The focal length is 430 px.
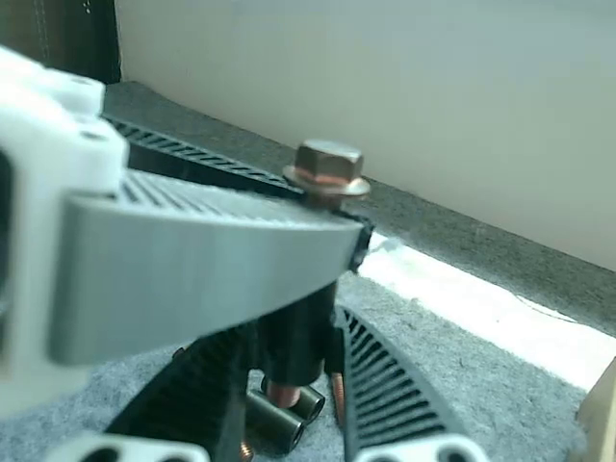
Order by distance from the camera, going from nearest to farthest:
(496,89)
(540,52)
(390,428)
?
(390,428) → (540,52) → (496,89)

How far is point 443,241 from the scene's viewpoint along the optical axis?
426 mm

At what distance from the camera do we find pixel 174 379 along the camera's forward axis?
0.298 feet

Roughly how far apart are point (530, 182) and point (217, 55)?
0.434m

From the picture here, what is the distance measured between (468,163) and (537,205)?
0.080 meters

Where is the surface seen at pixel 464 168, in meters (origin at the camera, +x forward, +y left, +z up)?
(0.465, -0.155, 0.067)

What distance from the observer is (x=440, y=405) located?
0.282ft

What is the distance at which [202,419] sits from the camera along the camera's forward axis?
3.26 inches

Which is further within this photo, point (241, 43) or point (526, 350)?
point (241, 43)

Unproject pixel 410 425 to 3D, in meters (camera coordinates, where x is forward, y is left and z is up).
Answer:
(0.082, -0.017, -0.036)

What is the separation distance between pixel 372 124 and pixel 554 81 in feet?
0.618

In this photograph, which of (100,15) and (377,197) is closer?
(377,197)

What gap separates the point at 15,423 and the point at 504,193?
0.439 meters

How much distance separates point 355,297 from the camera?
0.336m

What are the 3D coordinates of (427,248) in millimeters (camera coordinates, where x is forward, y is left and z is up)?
(411, -103, -16)

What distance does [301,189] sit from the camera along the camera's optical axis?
97mm

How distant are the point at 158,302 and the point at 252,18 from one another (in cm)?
56.6

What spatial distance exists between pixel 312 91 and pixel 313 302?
0.470 m

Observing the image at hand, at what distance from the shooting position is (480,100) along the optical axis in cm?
43.0

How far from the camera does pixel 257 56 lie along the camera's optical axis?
56.2 centimetres

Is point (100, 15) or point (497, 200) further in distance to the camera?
point (100, 15)

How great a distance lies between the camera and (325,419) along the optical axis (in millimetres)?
244

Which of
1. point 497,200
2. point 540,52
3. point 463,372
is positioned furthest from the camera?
point 497,200
